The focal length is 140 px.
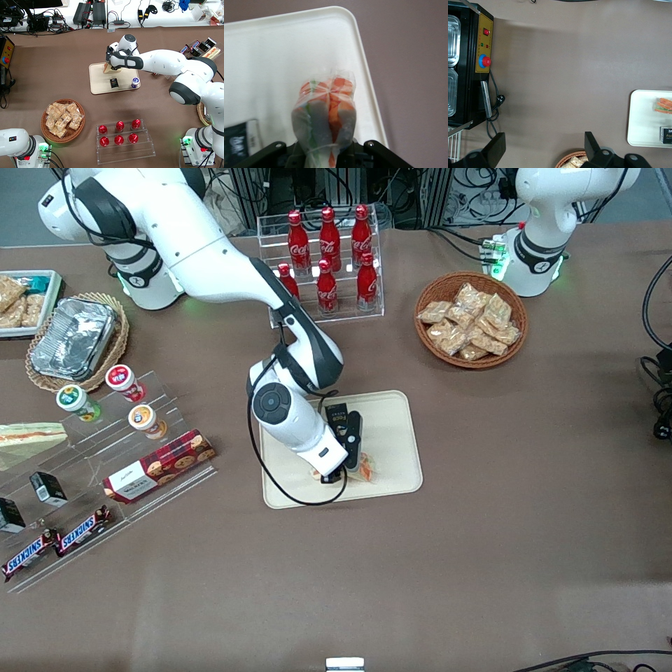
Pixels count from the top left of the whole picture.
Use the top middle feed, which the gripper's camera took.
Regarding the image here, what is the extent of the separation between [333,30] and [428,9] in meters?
0.18

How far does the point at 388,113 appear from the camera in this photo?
0.20 metres

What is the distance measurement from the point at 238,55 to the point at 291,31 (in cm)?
9.1

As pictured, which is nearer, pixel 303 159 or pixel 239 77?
pixel 303 159

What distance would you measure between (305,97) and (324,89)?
0.051 feet

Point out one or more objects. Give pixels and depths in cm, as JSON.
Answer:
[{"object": "wrapped sandwich", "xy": [325, 116], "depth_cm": 8.8}]

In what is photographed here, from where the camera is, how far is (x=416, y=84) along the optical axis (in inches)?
8.36

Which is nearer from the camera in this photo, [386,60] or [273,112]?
[273,112]

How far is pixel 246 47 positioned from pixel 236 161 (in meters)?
0.16

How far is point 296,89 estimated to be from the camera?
0.665ft

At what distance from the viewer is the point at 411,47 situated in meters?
0.22

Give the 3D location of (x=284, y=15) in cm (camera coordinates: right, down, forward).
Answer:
(-8.8, -11.3, 22.1)

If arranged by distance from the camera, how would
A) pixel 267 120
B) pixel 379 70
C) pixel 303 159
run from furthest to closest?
pixel 379 70 → pixel 267 120 → pixel 303 159

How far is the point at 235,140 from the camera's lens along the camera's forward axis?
15.9cm

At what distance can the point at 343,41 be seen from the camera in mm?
220

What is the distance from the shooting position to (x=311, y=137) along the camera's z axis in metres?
0.09

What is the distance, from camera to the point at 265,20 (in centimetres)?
22.0

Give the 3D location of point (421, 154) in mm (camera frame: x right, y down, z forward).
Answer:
(121, 101, 193)
